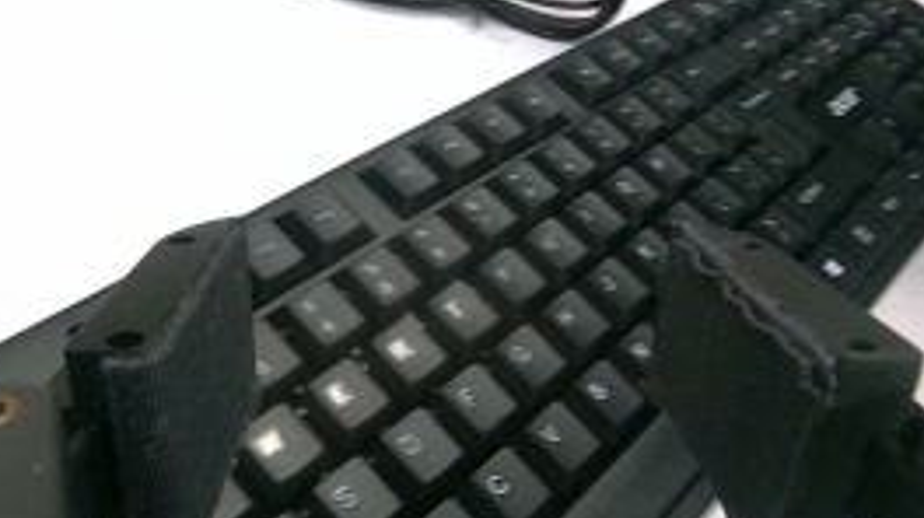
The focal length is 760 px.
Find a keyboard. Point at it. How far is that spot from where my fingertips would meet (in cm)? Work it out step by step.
Where the fingertips would meet: at (440, 313), depth ≈ 10.8 cm
Keyboard: at (463, 495), depth ≈ 16.4 cm
Ahead = object depth - fingertip depth = 16.4 - 10.8 = 5.6 cm
Right of the fingertips ≈ 0.8 cm
Down from the fingertips ≈ 3.7 cm
Total distance = √(ahead² + right² + down²) = √(5.6² + 0.8² + 3.7²) = 6.8 cm
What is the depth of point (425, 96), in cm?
26.0
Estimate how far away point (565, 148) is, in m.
0.226
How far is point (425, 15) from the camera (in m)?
0.286
